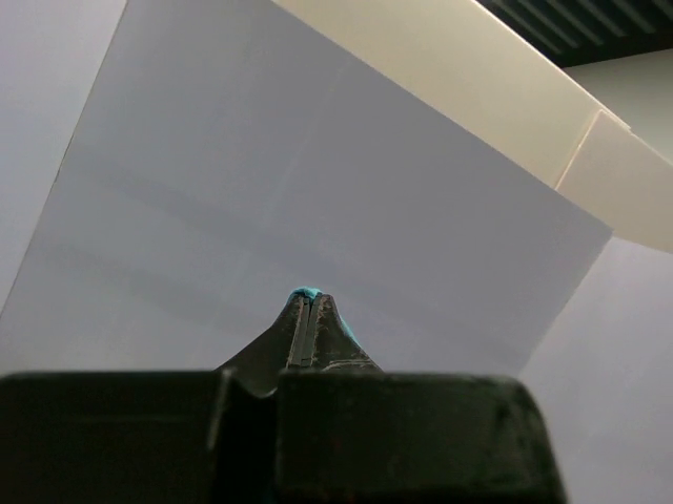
<question>Can you tell how far the spot at <334, 207> is from the camera, in centimeters? A rough figure will do.</question>
<answer>88 cm</answer>
<question>Please give distance of the spot at <503, 361> from the spot at <251, 141>. Answer in centimeters. A rough figure will do.</question>
<answer>87 cm</answer>
<question>between the spot at <42, 95> and the spot at <637, 428> which is further from camera</question>
<answer>the spot at <637, 428></answer>
<question>What's the camera's distance to the spot at <251, 141>, in centimeters? A rough figure will do.</question>
<answer>81 cm</answer>
